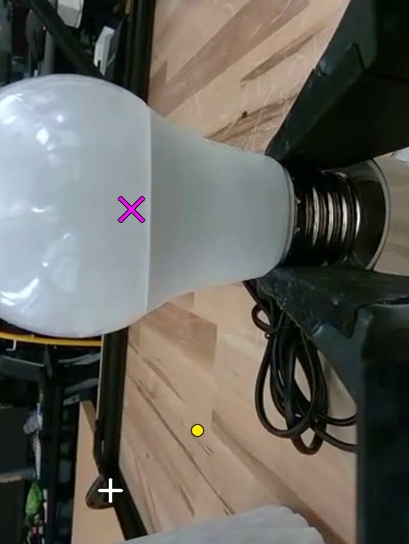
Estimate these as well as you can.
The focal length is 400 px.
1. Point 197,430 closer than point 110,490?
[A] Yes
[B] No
[A]
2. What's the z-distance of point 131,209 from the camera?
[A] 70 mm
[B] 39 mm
[A]
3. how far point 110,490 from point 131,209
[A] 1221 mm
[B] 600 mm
[B]
